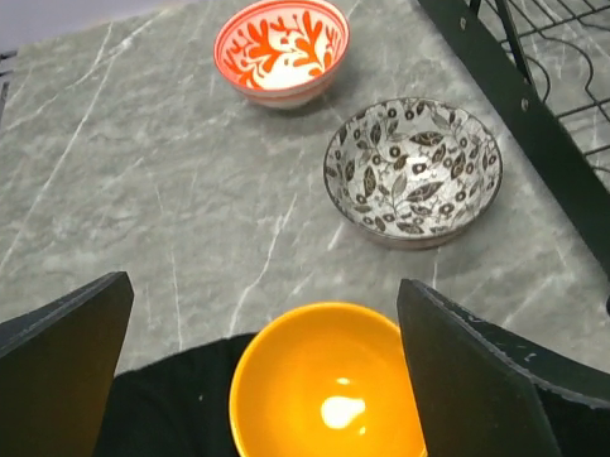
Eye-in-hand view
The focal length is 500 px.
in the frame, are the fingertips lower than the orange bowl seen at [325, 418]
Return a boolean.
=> false
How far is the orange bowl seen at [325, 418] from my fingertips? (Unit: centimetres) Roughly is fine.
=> 18cm
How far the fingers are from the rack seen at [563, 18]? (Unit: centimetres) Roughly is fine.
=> 45cm
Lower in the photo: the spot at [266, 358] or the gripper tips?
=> the spot at [266, 358]
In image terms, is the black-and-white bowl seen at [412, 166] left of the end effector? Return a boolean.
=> false
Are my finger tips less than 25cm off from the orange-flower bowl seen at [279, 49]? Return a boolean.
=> false
